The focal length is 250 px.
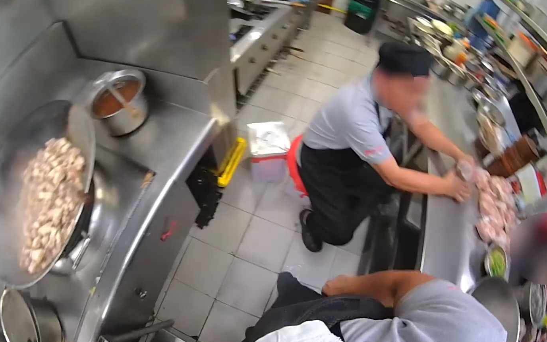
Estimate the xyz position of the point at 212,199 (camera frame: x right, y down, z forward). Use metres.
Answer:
(-0.391, 0.181, 1.539)

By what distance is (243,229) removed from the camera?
159.5 cm

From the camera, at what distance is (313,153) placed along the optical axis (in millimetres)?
1135

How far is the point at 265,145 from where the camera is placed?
1484mm

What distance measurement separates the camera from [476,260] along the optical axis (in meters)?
0.679

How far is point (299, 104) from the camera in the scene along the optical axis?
86.45 inches

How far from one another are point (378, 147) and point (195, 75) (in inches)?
29.41

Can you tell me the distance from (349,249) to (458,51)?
175.4 centimetres

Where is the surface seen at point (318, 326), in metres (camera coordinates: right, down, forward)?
(0.049, 0.170, 0.227)

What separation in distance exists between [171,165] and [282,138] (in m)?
0.782

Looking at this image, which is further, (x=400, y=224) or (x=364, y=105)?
(x=400, y=224)

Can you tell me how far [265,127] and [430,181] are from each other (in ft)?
3.340

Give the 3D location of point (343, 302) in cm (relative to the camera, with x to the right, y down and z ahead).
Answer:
(9.9, 18.6, 30.1)

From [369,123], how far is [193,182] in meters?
1.092

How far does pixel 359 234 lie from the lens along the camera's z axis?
5.107 ft

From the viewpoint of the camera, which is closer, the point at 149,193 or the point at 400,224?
the point at 149,193

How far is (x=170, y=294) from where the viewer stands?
1364 mm

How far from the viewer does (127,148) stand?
0.946 meters

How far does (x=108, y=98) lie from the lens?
0.919 m

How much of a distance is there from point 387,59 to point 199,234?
1.440 m
